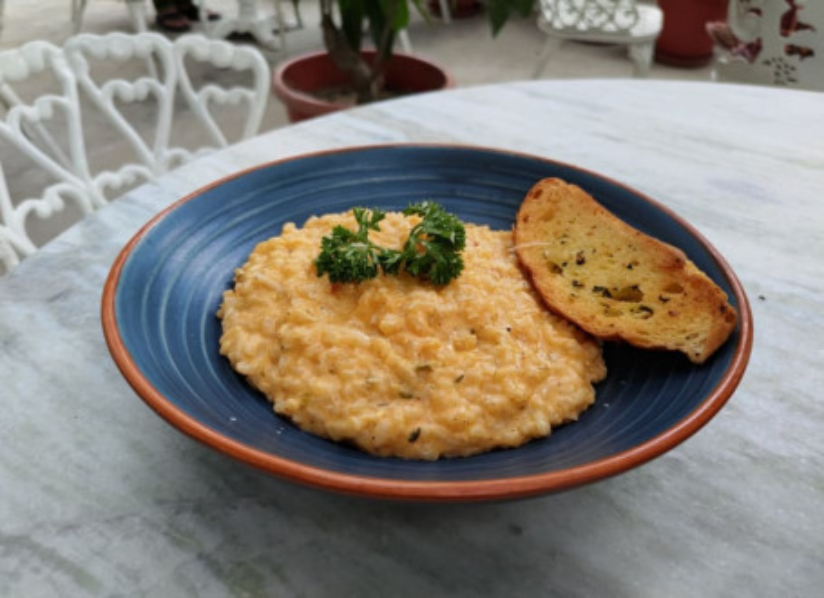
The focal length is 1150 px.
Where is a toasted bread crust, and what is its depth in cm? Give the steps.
Pixel: (616, 276)
Opposite edges: (518, 212), (723, 341)
Apparent size = sqrt((723 - 518)^2 + (341 - 212)^2) = 242 px
True size ≈ 10.4 cm
Depth = focal length * true size / apparent size = 1150 * 10.4 / 242 = 49.4 cm
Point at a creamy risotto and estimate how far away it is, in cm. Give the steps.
Pixel: (406, 347)
Opposite edges: (218, 314), (598, 379)
Apparent size = sqrt((598 - 218)^2 + (379 - 314)^2) = 386 px
True size ≈ 15.1 cm
Depth = focal length * true size / apparent size = 1150 * 15.1 / 386 = 45.0 cm
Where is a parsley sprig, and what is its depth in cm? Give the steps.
Pixel: (412, 258)
Opposite edges: (317, 256), (464, 240)
Apparent size = sqrt((464 - 317)^2 + (256 - 240)^2) = 148 px
True size ≈ 6.1 cm
Depth = focal length * true size / apparent size = 1150 * 6.1 / 148 = 47.4 cm
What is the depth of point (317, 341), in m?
0.45
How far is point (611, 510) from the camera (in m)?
0.43
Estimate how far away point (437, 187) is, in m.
0.57
